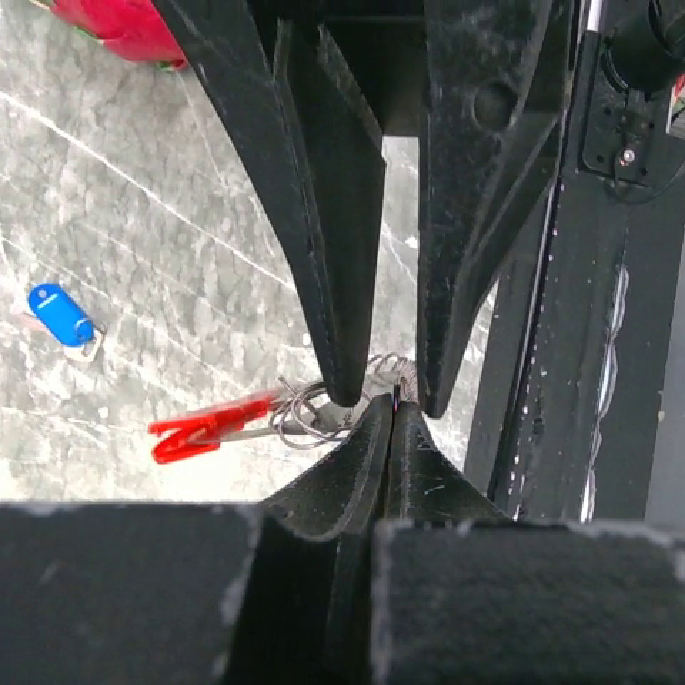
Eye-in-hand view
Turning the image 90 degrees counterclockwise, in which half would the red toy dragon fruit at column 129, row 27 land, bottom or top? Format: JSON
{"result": "bottom"}
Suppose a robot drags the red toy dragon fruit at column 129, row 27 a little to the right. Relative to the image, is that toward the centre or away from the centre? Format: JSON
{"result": "toward the centre"}
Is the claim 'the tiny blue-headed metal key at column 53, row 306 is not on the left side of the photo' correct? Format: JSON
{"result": "no"}
